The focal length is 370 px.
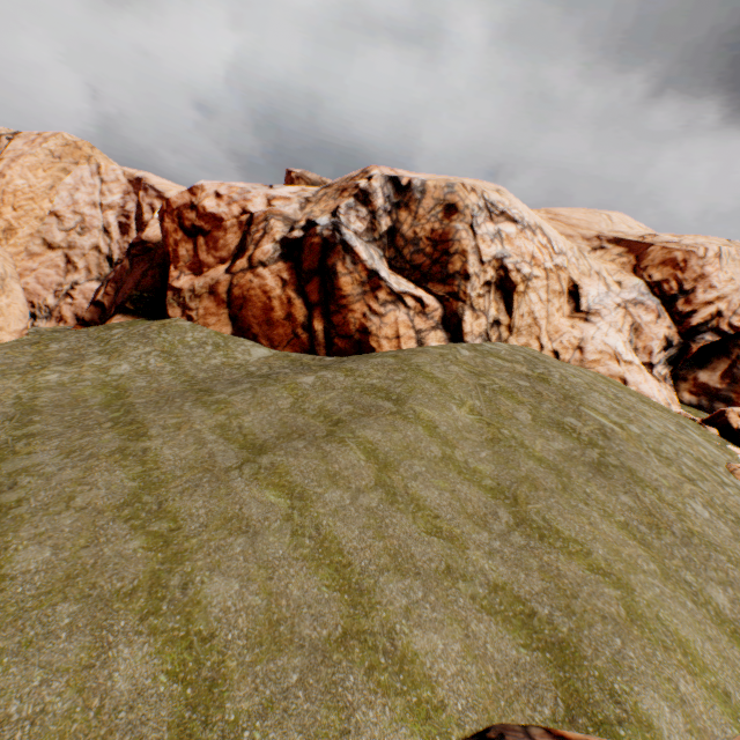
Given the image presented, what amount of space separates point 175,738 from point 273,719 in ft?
4.53

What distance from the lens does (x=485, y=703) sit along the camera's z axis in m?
6.64

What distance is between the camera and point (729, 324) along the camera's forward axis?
32.2 m

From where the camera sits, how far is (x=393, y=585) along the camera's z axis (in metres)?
8.30

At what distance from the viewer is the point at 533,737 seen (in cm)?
601

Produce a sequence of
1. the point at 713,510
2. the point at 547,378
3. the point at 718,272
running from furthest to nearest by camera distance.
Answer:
the point at 718,272 → the point at 547,378 → the point at 713,510

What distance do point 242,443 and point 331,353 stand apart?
12.5 m

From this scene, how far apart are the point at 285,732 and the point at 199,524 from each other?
495 cm

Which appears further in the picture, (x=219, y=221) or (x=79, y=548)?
(x=219, y=221)

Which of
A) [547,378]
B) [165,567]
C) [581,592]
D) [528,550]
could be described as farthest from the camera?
[547,378]

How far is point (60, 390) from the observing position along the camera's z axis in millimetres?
17891

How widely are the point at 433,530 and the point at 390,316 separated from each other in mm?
15796

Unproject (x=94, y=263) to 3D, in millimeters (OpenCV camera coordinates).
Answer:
(-37545, -14562, 50375)

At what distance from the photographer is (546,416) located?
17.2m

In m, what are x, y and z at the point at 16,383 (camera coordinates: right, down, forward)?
(-17.29, 0.65, 18.11)

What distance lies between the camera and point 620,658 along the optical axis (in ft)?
24.7

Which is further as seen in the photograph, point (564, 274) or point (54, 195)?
point (54, 195)

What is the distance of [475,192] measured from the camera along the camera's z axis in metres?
25.6

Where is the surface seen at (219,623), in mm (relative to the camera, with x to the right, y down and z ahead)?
(-2828, 4756, 6934)

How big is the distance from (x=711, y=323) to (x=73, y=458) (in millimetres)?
44385

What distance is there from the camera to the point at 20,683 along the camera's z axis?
223 inches

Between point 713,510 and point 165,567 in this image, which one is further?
point 713,510

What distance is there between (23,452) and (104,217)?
52.8 meters
